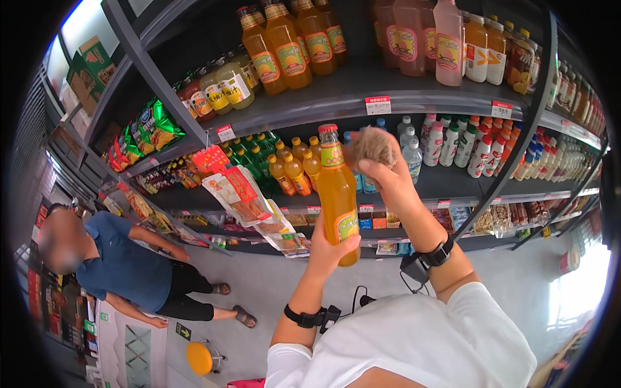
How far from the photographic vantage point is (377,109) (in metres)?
0.353

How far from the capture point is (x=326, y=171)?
299 mm

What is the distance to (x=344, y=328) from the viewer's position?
31.8 centimetres

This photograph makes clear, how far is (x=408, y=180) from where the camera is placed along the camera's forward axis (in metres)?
0.269

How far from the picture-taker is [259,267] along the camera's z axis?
155.7 cm

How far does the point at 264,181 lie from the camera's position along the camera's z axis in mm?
884

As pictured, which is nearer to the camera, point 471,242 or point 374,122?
point 374,122

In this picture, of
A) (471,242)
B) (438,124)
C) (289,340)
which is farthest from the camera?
(471,242)

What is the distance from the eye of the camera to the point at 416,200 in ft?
0.917

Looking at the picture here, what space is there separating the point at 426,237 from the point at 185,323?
216.6 centimetres

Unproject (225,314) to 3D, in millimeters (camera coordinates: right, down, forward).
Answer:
(-660, 850, 1212)

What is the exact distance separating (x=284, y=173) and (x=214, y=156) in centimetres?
27.3

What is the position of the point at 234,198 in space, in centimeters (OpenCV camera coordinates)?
(-26.2, -1.1, 61.8)

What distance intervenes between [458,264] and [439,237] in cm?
7.2

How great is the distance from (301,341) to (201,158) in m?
0.528

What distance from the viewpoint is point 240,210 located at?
65.0 cm

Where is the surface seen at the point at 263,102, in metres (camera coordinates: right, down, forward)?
(-0.133, -0.267, 0.474)

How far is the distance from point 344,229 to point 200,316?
4.415ft

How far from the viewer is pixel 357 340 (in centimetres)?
26.0

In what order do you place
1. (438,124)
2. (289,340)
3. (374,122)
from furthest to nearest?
(374,122), (438,124), (289,340)

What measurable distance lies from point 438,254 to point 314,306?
0.258m
